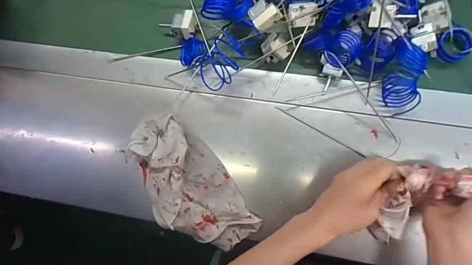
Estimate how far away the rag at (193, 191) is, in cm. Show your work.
Edge pixels: (141, 120), (231, 249)
Physical size ≈ 24.0 cm
Size in the image = √((231 - 141)² + (249 - 120)²) = 157 px
Focal length ≈ 300 px
Distance from the camera = focal length · physical size / size in the image = 300 · 24.0 / 157 = 45.9 cm
